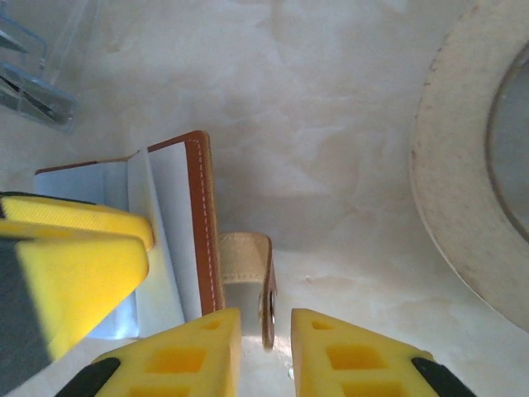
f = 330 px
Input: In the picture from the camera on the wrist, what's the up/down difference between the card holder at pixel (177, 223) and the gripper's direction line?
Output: Up: 0.6 centimetres
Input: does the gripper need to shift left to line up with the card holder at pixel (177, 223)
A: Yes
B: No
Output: A
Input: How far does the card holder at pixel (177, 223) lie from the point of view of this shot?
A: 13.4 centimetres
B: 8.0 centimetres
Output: A
